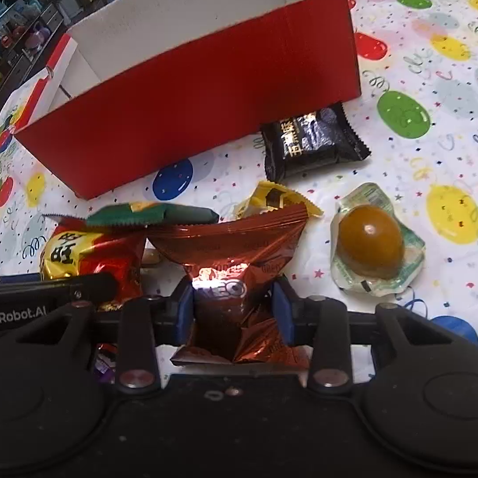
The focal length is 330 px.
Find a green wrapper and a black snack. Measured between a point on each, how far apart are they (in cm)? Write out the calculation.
Green wrapper: pixel (368, 194), depth ~ 18.2 cm
Black snack: pixel (321, 138), depth ~ 21.5 cm
Difference across the image ~ 4.4 cm
Depth difference = 21.5 - 18.2 = 3.3 cm
Straight-line distance = sqrt(difference across the image**2 + depth difference**2) = sqrt(4.4**2 + 3.3**2) = 5.5 cm
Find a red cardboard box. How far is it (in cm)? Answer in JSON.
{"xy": [243, 40], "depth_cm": 19.0}
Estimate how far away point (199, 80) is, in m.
0.212
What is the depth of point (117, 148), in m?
0.252
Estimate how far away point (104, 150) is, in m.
0.252
